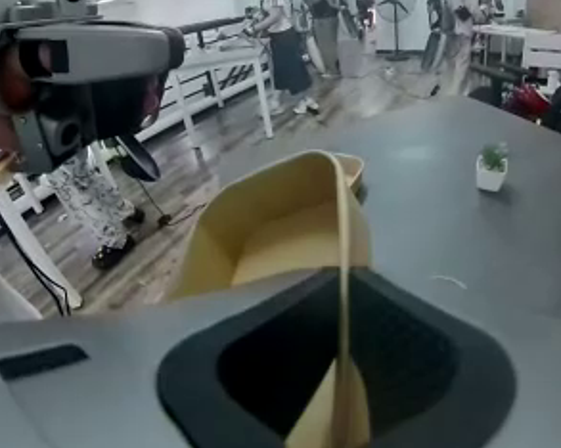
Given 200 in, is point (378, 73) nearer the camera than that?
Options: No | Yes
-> Yes
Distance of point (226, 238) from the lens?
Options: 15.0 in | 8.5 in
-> 8.5 in
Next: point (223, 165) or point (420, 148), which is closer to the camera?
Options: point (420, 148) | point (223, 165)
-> point (420, 148)
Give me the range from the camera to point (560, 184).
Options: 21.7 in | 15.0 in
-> 15.0 in
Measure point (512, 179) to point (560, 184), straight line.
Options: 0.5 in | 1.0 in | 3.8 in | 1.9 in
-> 3.8 in
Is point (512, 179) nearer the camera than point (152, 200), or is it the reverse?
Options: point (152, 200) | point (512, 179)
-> point (512, 179)
